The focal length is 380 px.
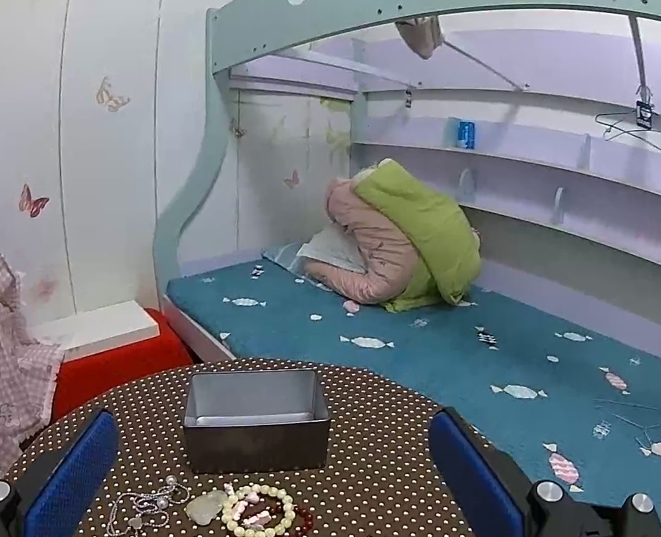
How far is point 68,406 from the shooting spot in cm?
104.3

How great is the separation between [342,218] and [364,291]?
0.331 meters

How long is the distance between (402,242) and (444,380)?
571mm

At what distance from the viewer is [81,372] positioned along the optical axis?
1.072m

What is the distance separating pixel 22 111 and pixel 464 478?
1607 millimetres

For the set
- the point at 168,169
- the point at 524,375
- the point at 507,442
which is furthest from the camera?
the point at 168,169

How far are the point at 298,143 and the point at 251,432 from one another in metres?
1.764

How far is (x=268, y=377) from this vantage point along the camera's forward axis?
42.4 centimetres

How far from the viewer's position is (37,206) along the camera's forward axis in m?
1.134

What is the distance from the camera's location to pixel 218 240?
5.691 feet

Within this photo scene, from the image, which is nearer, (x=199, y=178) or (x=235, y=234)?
(x=199, y=178)

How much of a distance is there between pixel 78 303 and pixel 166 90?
97.0 cm

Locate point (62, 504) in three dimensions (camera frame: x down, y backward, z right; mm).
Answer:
(54, -60, -60)

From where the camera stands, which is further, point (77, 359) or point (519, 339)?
point (519, 339)

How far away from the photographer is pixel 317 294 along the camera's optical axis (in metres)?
1.563

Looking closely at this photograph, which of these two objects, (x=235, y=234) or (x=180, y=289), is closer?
(x=180, y=289)

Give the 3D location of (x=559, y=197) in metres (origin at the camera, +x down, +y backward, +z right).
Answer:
(-0.291, -1.305, 0.907)

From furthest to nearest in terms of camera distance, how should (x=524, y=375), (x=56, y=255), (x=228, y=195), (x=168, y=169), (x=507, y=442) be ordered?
(x=228, y=195), (x=168, y=169), (x=56, y=255), (x=524, y=375), (x=507, y=442)

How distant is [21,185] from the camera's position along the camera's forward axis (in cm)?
107.0

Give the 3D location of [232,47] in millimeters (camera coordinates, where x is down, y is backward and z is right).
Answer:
(-890, -1312, -351)

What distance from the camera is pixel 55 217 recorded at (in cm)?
119.9

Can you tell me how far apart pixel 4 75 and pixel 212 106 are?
0.912 metres

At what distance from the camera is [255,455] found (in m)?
0.344
